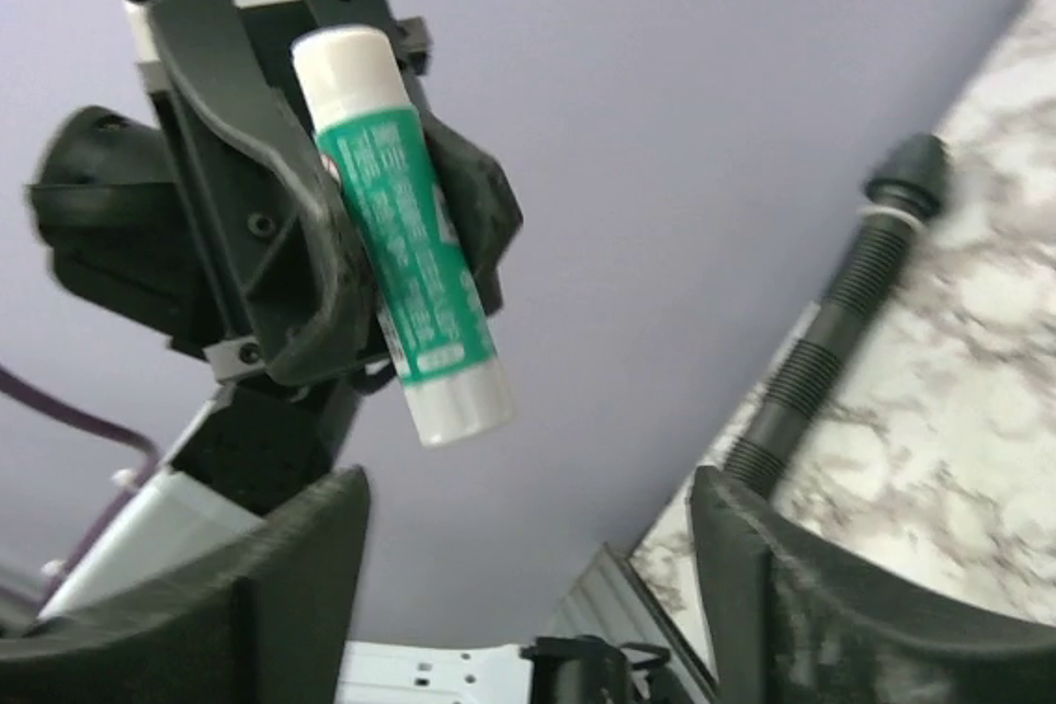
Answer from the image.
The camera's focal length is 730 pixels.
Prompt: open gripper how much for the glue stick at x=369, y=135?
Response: 0.015 m

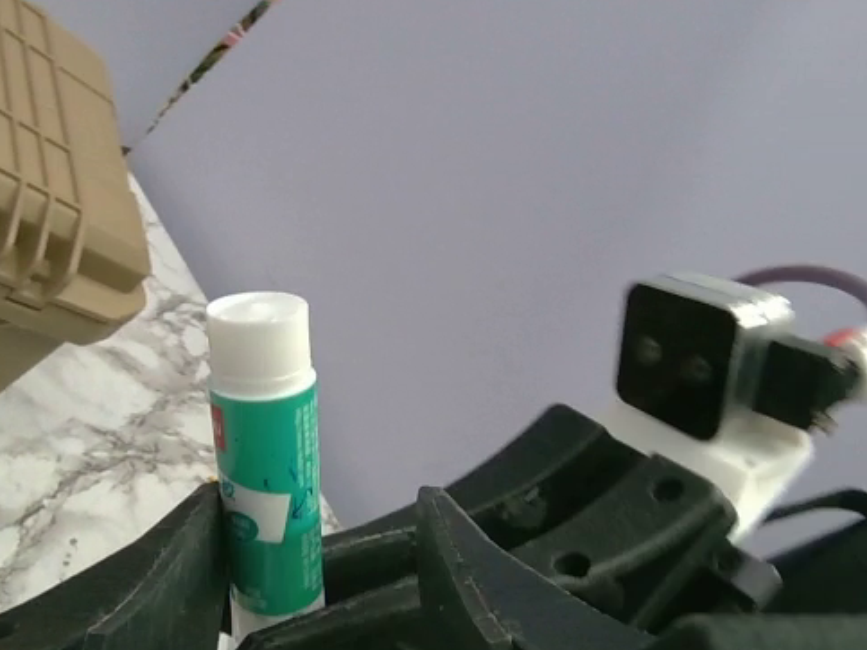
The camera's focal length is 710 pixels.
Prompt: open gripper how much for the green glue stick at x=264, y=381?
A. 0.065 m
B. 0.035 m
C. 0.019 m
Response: C

